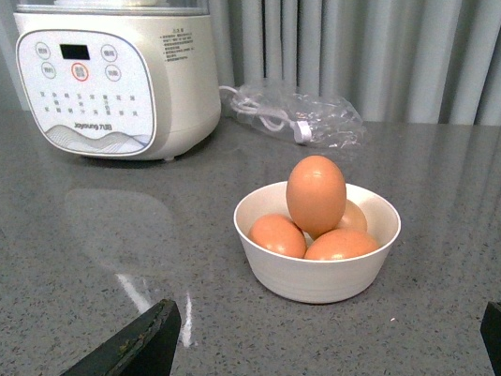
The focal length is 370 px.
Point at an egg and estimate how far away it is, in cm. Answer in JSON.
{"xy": [272, 232], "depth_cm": 26.0}
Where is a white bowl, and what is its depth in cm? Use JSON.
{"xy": [300, 279], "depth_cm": 23.2}
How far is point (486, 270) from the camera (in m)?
0.292
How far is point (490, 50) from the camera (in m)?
0.599
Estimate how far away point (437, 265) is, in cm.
29.6
